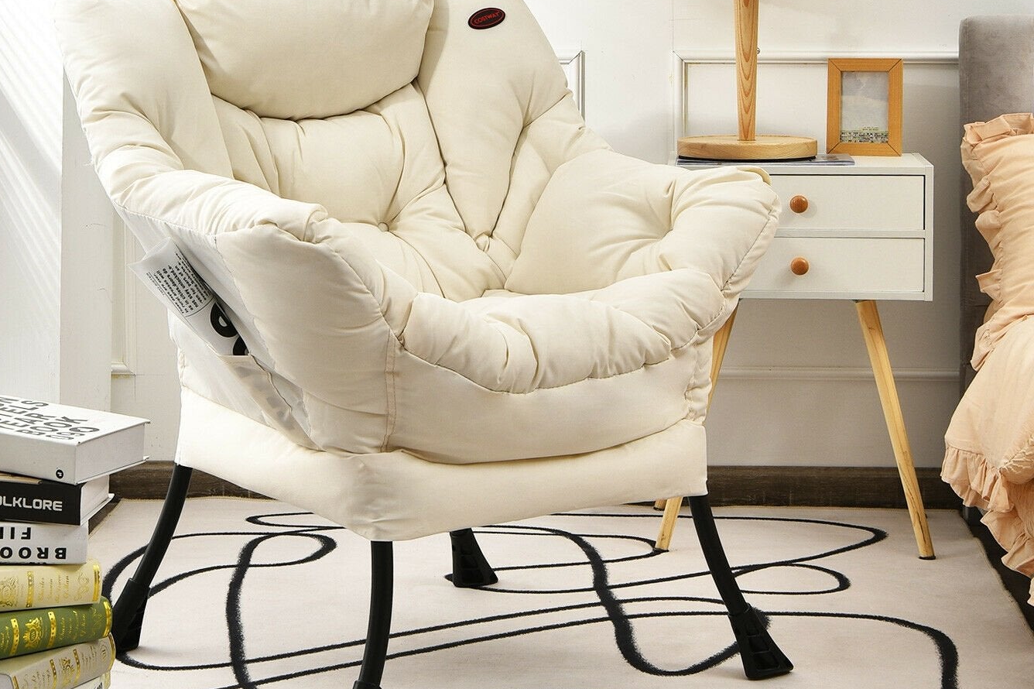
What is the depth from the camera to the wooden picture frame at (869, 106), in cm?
258.0
